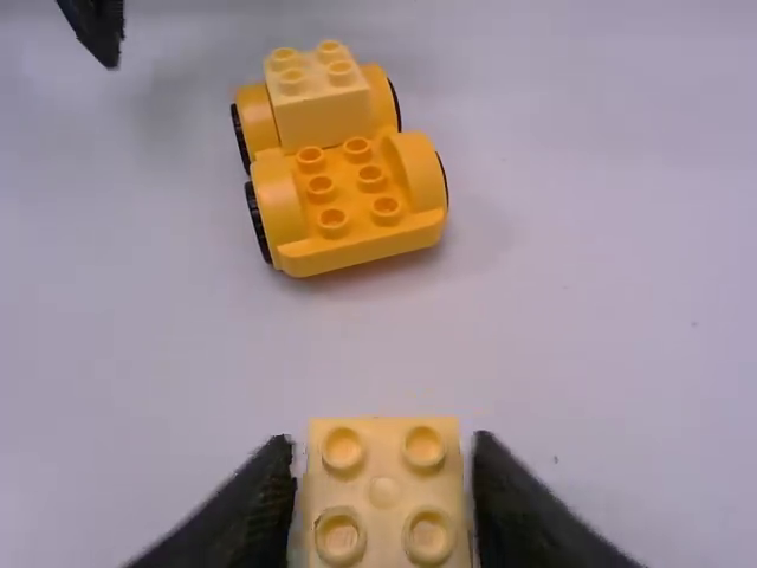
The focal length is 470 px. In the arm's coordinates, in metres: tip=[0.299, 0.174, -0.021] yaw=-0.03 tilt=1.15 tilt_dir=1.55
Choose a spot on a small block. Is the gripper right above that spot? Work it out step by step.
Small block: pixel (385, 521)
Going straight down, the gripper lands at: (383, 461)
Offset right in the image ≈ -0.001 m
Offset up in the image ≈ -0.011 m
Image right, in the arm's axes = (cos(yaw), sin(yaw)) = (cos(-0.03), sin(-0.03)) = (1.000, -0.030)
Image up, in the arm's axes = (-sin(yaw), cos(yaw)) = (0.030, 1.000)
Move = offset right · image right + offset up · image up = -0.001 · (1.000, -0.030) + (-0.011) · (0.030, 1.000) = (-0.001, -0.011) m
Target = tip + move = (0.299, 0.174) + (-0.001, -0.011) = (0.298, 0.163) m
Distance to move = √((-0.001)² + (-0.011)²) = 0.011 m
Lined up (within 0.02 m)? 0.011 < 0.02, so yes
